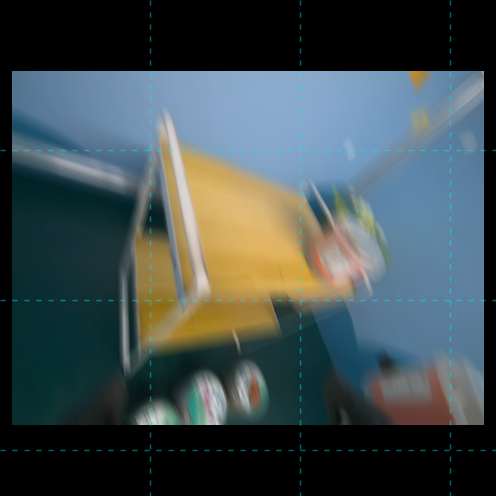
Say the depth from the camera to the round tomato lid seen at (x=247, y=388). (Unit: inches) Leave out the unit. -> 16.0
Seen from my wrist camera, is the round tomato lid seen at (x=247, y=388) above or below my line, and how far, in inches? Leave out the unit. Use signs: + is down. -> 12.3
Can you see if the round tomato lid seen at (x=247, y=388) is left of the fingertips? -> nope
